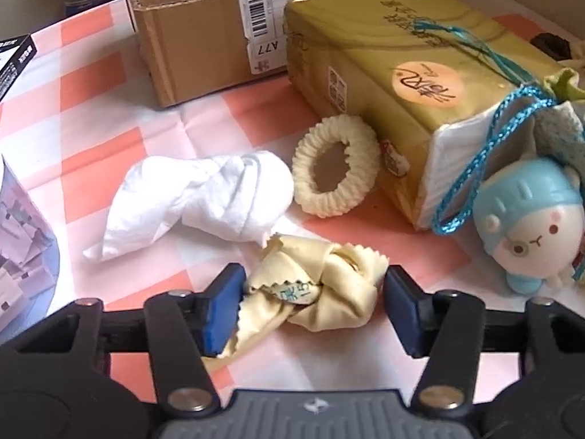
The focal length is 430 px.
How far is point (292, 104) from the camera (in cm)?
25.5
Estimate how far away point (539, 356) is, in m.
0.067
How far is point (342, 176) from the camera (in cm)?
19.9
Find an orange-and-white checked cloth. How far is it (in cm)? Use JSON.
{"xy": [80, 116], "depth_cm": 26.2}
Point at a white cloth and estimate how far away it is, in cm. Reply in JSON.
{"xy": [233, 197], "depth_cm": 16.9}
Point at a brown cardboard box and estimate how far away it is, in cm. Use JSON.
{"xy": [191, 7], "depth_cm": 21.5}
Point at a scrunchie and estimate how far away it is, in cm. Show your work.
Location: (350, 132)
Edge pixels: (336, 116), (336, 215)
Size in the image = 215 - 116 = 99 px
Physical size ≈ 4.4 cm
Distance from the camera = focal length * physical size / size in the image = 430 * 4.4 / 99 = 19.1 cm
